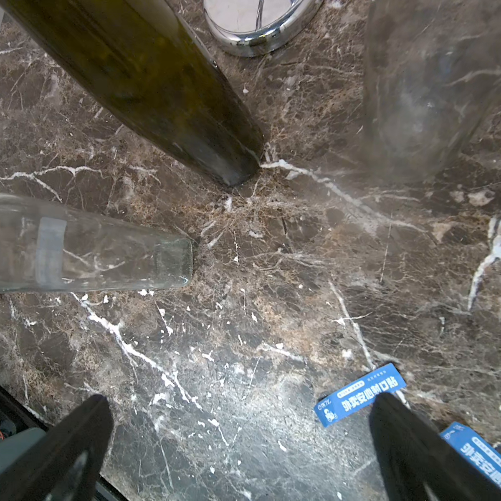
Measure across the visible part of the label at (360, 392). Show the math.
Physical span ≈ 7.8 cm
Edges: (317, 415), (399, 373)
Span in the image = √((399 − 317)² + (415 − 373)²) = 92 px
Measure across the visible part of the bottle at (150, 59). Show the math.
Physical span ≈ 6.6 cm
Edges: (104, 107), (185, 25)
Span in the image = √((185 − 104)² + (107 − 25)²) = 115 px
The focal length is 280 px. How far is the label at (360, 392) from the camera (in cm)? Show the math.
Distance = focal length × physical span ÷ span in the image = 280 × 7.8 ÷ 92 = 23.7 cm
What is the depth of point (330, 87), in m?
0.279
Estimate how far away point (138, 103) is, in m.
0.169
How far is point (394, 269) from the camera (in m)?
0.242
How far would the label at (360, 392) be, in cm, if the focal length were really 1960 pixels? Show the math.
Distance = focal length × physical span ÷ span in the image = 1960 × 7.8 ÷ 92 = 166.2 cm
